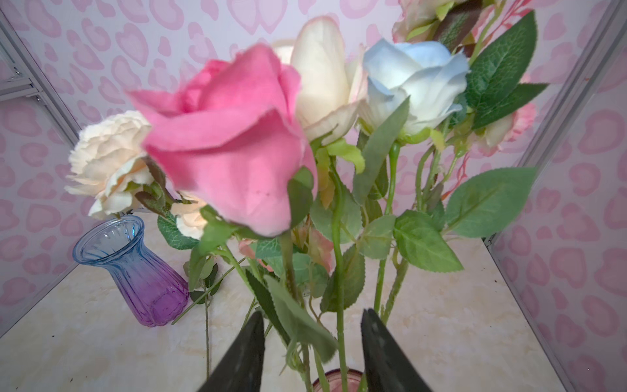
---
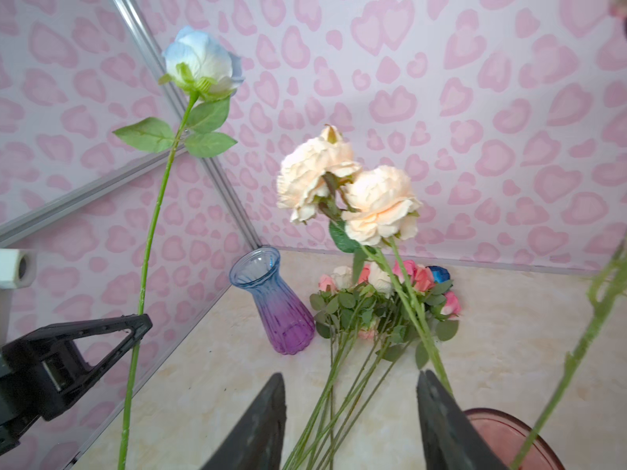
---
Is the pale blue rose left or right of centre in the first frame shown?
Right.

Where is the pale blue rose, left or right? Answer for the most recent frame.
Left.

